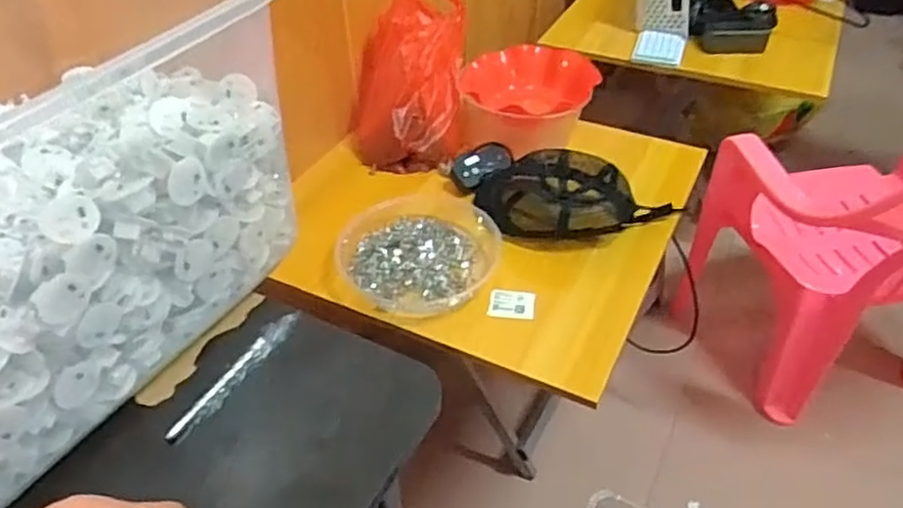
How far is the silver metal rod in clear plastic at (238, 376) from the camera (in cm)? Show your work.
Opposite edges: (296, 312), (170, 443)
Actual span ≈ 14.2 cm
Span in pixels = √((296 - 170)² + (443 - 312)²) = 182 px
Focal length ≈ 680 px
Depth = focal length × actual span / span in pixels = 680 × 14.2 / 182 = 53.1 cm
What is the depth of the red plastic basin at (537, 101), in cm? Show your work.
Opposite edges: (459, 81), (601, 81)
Actual span ≈ 25.1 cm
Span in pixels = 601 - 459 = 142 px
Depth = focal length × actual span / span in pixels = 680 × 25.1 / 142 = 120.2 cm
